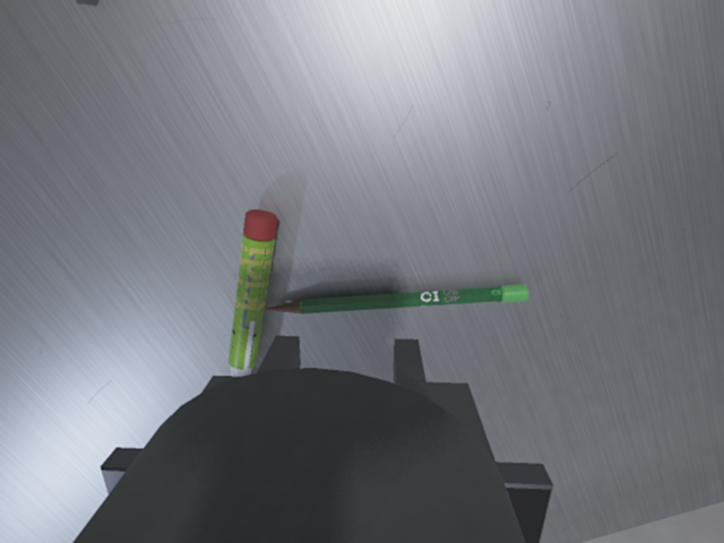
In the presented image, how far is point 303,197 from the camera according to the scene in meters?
0.176

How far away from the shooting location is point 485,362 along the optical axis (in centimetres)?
20.9

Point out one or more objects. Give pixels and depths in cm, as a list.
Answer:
- pencil (406, 300): 18.7 cm
- marker (251, 289): 17.8 cm

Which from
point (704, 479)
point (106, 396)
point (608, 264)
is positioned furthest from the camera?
point (704, 479)

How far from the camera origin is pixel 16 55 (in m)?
0.155

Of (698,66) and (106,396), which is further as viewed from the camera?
(106,396)

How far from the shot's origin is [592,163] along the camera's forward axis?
170 millimetres

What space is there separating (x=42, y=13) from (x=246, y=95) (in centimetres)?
8.2

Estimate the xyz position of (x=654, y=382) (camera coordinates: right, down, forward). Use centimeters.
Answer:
(16.4, 6.2, 21.4)

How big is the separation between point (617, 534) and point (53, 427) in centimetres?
60.5

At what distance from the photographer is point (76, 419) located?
22.5 cm

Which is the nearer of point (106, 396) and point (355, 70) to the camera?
point (355, 70)

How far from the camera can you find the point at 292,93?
0.525 feet

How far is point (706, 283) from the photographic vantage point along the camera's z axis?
0.629 ft

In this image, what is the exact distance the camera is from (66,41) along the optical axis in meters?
0.153

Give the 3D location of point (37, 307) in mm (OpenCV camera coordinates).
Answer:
(-167, 18, 198)

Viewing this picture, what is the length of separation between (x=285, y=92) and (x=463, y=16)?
0.076 metres

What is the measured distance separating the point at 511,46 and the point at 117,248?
0.198 meters
